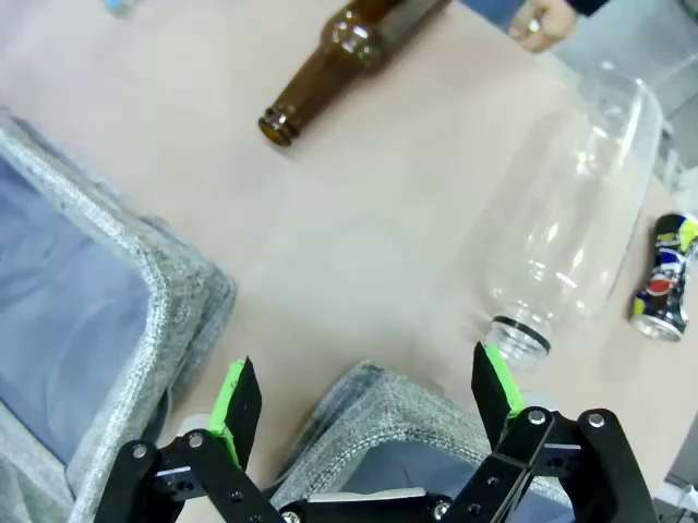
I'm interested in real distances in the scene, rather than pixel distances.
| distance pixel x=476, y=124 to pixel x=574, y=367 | 20.2 centimetres |
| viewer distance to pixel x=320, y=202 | 25.4 centimetres |
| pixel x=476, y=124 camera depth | 27.4 centimetres |
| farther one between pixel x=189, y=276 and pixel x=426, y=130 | pixel x=426, y=130 |
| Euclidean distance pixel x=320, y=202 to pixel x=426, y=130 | 9.4 centimetres |
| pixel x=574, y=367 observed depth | 26.8 centimetres |
